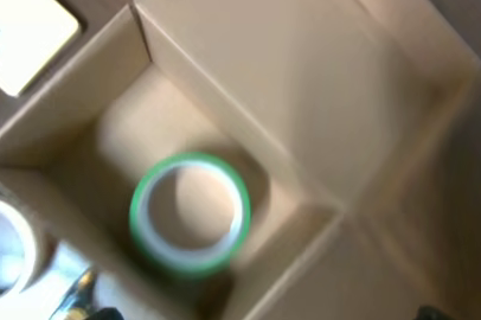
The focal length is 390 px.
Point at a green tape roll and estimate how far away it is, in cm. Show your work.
Position in the image: (194, 263)
Opposite edges: (154, 261), (227, 164)
Size in the image = √((227 − 154)² + (261 − 164)²) = 121 px
Actual size ≈ 9.8 cm
Depth = focal length × actual size ÷ size in the image = 390 × 9.8 ÷ 121 = 31.6 cm
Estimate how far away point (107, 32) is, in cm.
22.4
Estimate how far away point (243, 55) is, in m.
0.24
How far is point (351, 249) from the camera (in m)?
0.37
